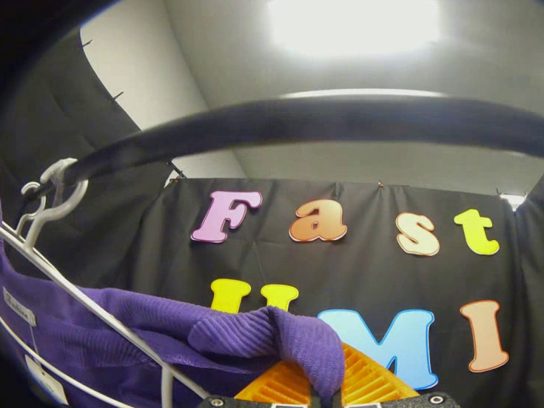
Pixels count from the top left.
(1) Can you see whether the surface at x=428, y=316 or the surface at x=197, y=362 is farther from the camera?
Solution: The surface at x=428, y=316 is further.
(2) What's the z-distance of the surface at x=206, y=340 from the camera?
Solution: Approximately 109 mm.
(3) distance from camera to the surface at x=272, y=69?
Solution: It's roughly 1681 mm from the lens.
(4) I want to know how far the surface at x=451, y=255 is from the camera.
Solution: About 650 mm.
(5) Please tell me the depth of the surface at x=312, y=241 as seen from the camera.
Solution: About 877 mm from the camera.
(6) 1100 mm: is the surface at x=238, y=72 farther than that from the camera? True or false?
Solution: True
